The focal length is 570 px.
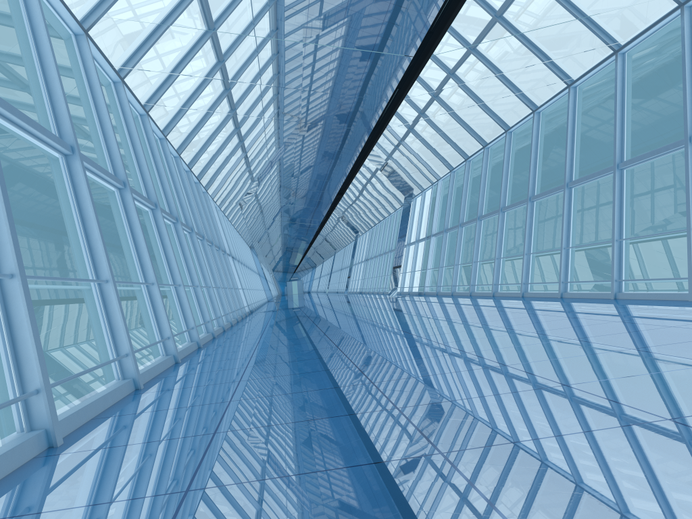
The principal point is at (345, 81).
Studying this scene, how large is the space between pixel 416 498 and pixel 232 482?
791 millimetres

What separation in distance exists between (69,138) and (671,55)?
1867 inches

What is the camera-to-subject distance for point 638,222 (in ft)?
118

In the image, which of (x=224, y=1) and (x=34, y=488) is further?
(x=224, y=1)

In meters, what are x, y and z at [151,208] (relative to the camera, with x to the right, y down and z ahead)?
(-3.17, 2.08, 9.35)

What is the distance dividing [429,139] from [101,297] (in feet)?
32.9

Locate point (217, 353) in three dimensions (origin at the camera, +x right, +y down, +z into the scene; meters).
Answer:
(-1.69, 3.59, 7.53)

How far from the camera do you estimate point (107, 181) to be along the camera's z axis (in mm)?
7042

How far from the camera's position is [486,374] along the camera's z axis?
3965 mm

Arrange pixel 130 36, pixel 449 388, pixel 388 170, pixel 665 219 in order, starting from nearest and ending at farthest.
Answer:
pixel 449 388
pixel 130 36
pixel 388 170
pixel 665 219

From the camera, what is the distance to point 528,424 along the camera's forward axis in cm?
262

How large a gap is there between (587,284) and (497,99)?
25101mm

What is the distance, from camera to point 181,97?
10.7 metres

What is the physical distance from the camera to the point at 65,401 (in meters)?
21.4

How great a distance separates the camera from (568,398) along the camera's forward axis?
9.95 ft

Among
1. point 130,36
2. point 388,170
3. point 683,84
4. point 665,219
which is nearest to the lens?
point 130,36

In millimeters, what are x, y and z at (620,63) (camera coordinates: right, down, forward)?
(5408, -342, 11264)

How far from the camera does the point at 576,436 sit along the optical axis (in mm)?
2356

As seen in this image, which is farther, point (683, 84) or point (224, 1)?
point (683, 84)

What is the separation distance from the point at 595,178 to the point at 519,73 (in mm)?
2828

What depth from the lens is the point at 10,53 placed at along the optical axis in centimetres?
3539

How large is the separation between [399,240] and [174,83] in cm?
1775

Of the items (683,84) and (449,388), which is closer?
(449,388)
